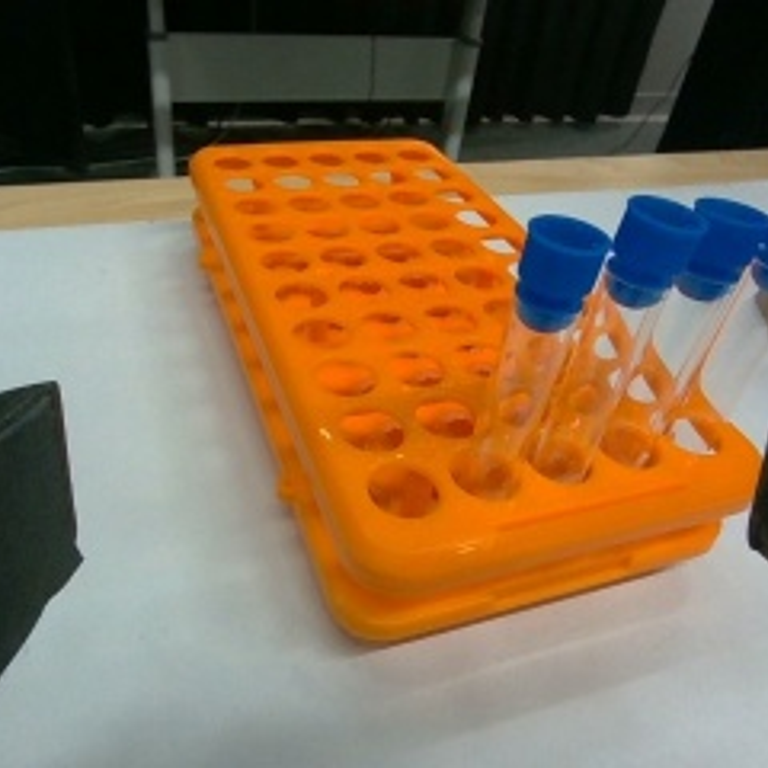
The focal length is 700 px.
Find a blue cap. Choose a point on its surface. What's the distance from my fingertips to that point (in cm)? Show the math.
Where the fingertips would meet: at (405, 431), depth: about 11.4 cm
Blue cap: at (564, 251), depth: about 13.0 cm
Forward = object depth - fingertip depth = 13.0 - 11.4 = 1.6 cm
Right of the fingertips: about 3.1 cm
Down from the fingertips: about -3.3 cm
Distance = sqrt(forward^2 + right^2 + down^2) = sqrt(1.6^2 + 3.1^2 + (-3.3)^2) = 4.8 cm
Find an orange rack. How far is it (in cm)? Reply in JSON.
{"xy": [363, 248], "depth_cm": 26.6}
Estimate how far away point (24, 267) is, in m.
0.320
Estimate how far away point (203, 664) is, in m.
0.183
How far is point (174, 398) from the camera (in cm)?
26.1
